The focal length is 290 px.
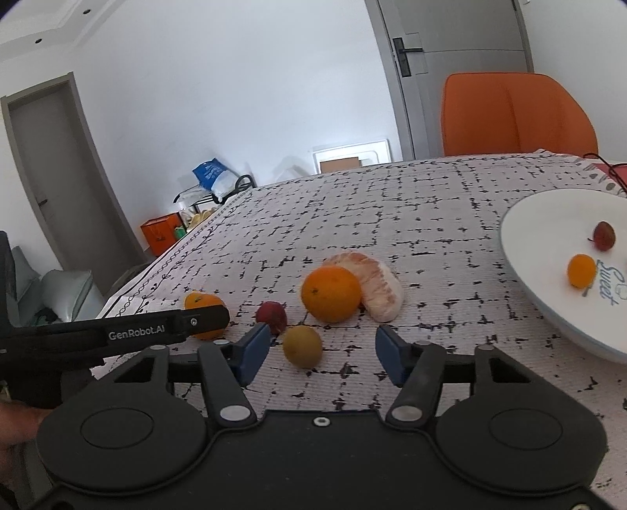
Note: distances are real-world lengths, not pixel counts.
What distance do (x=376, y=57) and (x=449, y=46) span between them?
415 mm

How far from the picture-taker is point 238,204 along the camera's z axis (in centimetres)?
51.6

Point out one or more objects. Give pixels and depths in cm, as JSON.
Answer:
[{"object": "small yellow-green fruit", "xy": [302, 345], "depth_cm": 17.6}, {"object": "red fruit", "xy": [272, 316], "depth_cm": 20.9}, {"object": "white plate", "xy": [549, 219], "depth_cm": 19.9}]

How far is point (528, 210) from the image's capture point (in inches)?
7.97

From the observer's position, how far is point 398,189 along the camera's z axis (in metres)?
0.38

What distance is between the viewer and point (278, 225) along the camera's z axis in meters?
0.38

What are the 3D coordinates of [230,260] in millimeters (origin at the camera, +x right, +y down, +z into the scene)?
(-104, 1, 323)

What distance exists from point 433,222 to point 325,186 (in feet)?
0.76

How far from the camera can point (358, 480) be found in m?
0.04

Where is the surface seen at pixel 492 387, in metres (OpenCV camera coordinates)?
(0.044, 0.033, 0.061)

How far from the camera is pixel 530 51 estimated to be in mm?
975

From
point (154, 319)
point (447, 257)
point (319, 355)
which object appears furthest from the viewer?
point (447, 257)

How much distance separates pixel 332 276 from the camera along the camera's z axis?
20.2cm

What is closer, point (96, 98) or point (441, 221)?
point (441, 221)

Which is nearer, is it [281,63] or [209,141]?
[281,63]

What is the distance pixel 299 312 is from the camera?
231 millimetres

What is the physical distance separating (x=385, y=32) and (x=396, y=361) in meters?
1.70

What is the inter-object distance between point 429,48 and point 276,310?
5.363 ft
